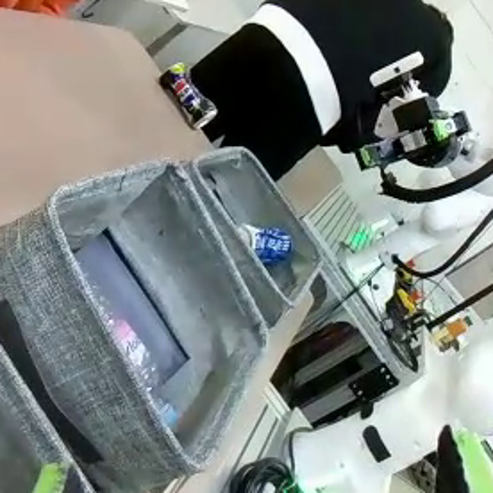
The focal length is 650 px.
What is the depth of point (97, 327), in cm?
40.6
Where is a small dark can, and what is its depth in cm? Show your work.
Position in the image: (177, 95)
Opposite edges: (168, 68), (208, 124)
Span in the image = √((208 − 168)² + (124 − 68)²) = 69 px
True span ≈ 12.1 cm
Distance from the camera = focal length × true span ÷ span in the image = 650 × 12.1 ÷ 69 = 114.0 cm
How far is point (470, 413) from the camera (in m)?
0.843
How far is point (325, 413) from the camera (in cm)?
209.8
